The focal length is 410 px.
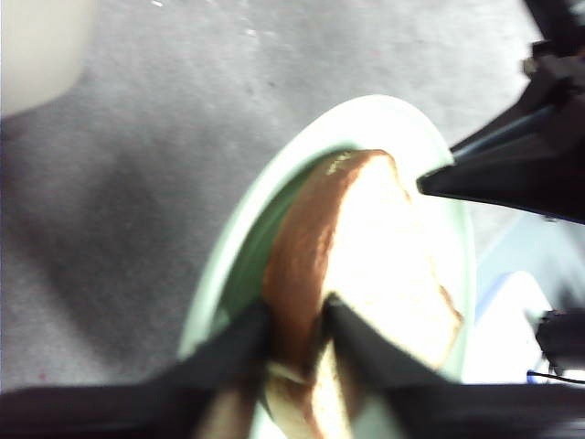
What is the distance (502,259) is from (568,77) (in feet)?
1.12

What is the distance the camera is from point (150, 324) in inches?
9.77

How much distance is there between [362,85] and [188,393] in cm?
40.0

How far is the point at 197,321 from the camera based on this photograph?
103 mm

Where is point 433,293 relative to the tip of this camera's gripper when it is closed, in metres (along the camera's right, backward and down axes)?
(0.056, -0.040, 0.003)

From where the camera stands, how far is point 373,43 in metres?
0.45

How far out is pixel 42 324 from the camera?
0.721ft

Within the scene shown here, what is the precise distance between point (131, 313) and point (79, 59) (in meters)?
0.15

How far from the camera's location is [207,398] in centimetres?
6.8

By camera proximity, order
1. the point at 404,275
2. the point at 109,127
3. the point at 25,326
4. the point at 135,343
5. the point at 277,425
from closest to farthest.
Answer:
1. the point at 277,425
2. the point at 404,275
3. the point at 25,326
4. the point at 135,343
5. the point at 109,127

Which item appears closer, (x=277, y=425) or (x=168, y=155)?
(x=277, y=425)

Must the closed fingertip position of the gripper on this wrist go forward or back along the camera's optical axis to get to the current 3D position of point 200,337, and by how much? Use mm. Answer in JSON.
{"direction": "back", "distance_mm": 31}

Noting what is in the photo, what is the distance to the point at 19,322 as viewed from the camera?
215 mm

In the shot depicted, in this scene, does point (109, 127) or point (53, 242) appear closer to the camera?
point (53, 242)

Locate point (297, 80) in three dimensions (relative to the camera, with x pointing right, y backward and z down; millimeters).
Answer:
(-1, -368, -123)

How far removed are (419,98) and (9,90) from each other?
391mm

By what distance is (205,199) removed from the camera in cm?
28.7

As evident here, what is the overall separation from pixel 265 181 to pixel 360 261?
0.04m

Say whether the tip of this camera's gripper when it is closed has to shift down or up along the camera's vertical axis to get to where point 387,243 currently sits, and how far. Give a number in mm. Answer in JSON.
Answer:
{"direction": "up", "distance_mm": 18}

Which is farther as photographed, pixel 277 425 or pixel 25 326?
pixel 25 326

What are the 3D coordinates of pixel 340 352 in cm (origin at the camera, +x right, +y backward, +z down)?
(1.0, -10.3, 3.3)

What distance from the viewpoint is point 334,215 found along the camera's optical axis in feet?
0.39

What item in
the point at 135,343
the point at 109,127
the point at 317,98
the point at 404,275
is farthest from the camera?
the point at 317,98

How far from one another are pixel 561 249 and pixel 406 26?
0.36 meters

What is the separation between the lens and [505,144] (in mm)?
185

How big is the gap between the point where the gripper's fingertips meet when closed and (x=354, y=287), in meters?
0.02

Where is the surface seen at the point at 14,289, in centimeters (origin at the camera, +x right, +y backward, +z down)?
(-14.8, -21.7, 3.6)
